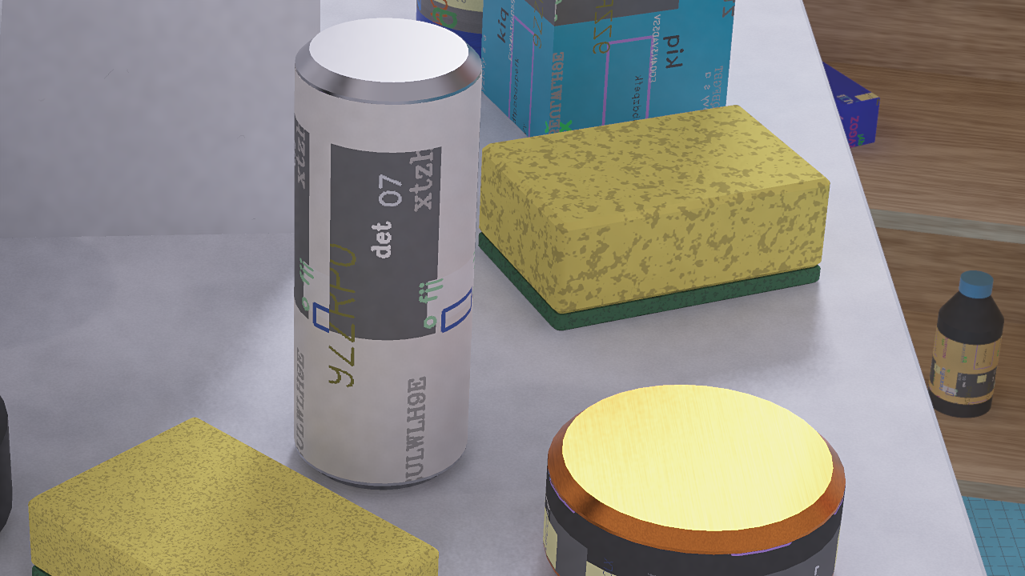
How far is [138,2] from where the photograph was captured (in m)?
0.875

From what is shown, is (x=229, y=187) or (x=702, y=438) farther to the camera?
(x=229, y=187)

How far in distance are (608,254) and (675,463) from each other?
0.462 feet

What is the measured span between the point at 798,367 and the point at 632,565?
6.41 inches

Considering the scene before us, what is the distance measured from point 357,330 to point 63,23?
19.2 cm

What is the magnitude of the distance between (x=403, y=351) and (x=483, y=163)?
0.161m

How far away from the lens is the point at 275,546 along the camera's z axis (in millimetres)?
703

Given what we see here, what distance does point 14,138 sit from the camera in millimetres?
894

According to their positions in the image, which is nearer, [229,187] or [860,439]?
[860,439]

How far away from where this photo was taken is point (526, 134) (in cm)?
100.1

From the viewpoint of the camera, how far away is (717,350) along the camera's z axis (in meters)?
0.864

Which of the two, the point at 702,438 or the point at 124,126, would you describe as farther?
the point at 124,126

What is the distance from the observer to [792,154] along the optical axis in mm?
904

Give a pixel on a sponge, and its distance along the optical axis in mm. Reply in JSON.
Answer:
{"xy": [651, 215], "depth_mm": 863}

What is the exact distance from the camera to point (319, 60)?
72.8 centimetres

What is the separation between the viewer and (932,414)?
0.835 meters

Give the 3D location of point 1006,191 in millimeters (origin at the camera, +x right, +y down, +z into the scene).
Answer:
(429, -84, 2268)

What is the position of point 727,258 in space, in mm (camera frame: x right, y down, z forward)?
(73, -10, 885)
